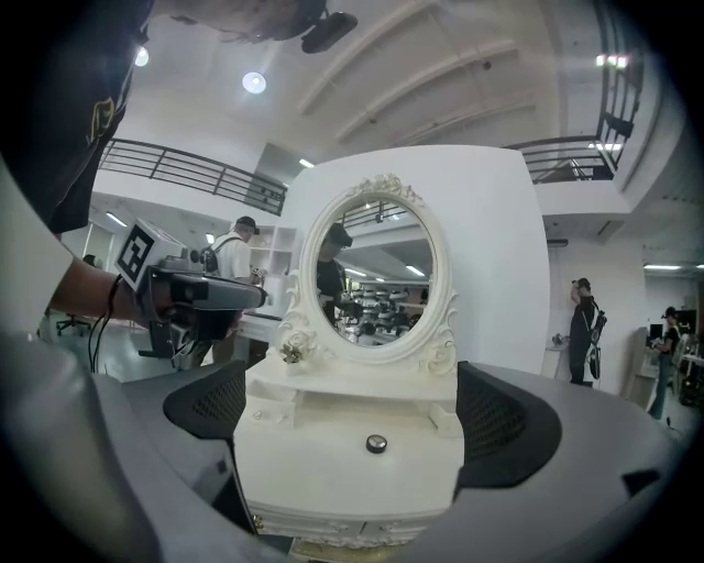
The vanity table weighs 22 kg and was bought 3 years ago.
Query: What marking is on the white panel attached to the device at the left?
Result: A black and white square marker
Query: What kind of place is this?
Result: It is a large, white indoor workspace with a railed upper level.
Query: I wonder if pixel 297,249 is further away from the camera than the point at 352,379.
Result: yes
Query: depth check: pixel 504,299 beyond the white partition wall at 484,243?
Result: no
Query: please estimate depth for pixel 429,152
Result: The depth is 994 millimeters.
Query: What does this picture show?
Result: A fisheye view of a cream vanity table with an ornate oval mirror in a large indoor workspace, with several people around and a handheld device on the left.
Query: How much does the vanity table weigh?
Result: The vanity table weighs 22 kg.
